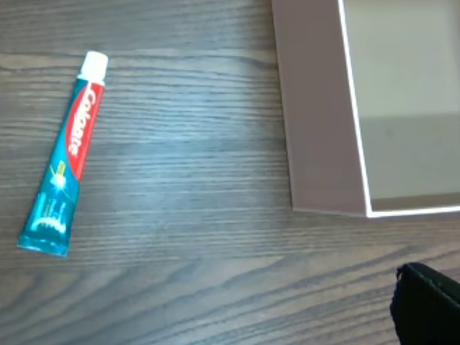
Input: What is the depth value of the toothpaste tube at pixel [49, 223]? Round it. Write numbers in words.
Output: thirty-one centimetres
Input: gripper has to go right for the toothpaste tube at pixel [49, 223]? Return a boolean.
Output: false
